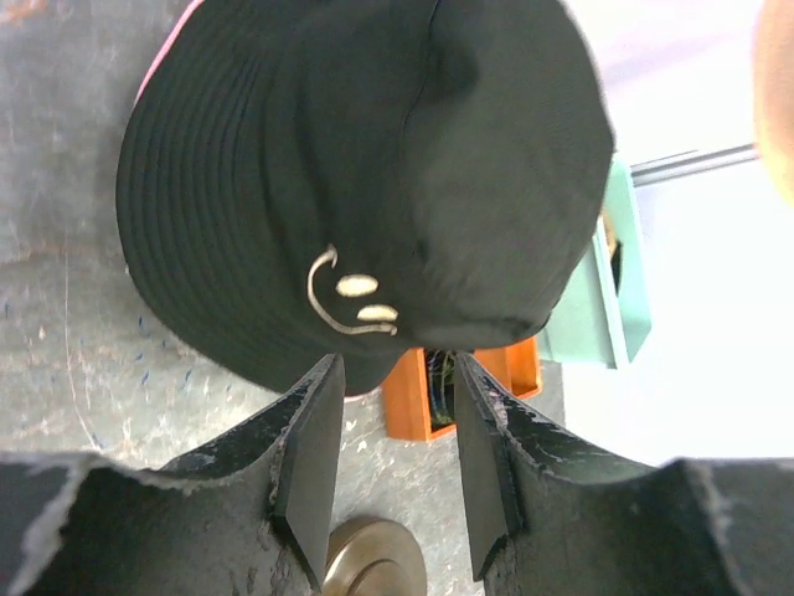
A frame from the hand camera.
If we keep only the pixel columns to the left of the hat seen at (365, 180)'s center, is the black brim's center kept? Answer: yes
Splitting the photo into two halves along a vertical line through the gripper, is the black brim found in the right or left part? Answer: left
